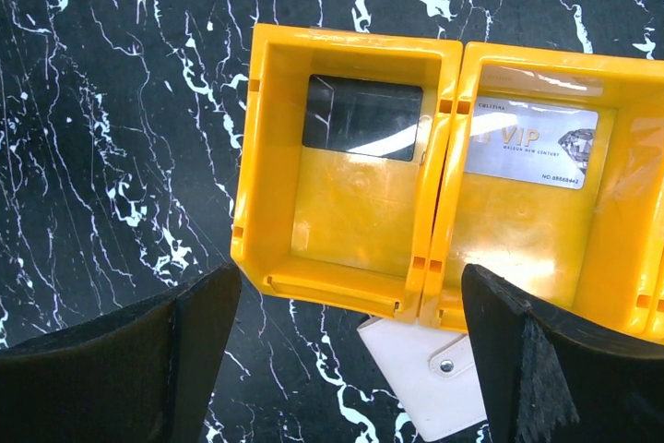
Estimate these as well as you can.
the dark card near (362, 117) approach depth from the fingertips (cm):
17.2
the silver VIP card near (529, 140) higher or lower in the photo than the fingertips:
higher
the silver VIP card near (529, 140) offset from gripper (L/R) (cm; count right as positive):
12.4
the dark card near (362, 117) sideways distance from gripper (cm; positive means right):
0.6
